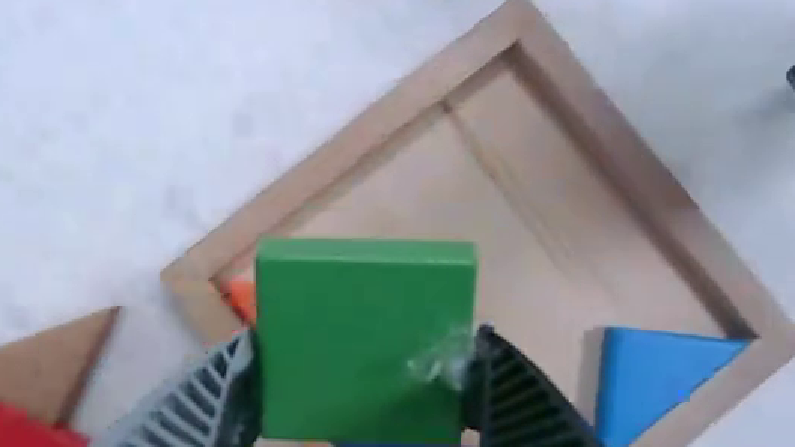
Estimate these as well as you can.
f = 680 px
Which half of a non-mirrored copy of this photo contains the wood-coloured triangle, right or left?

Left.

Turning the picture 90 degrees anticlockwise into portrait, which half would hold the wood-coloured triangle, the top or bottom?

Bottom.

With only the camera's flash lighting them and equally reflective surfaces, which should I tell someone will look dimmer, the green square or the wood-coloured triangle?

The wood-coloured triangle.

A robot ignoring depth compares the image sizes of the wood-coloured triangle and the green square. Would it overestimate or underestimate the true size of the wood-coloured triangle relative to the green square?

Underestimate.

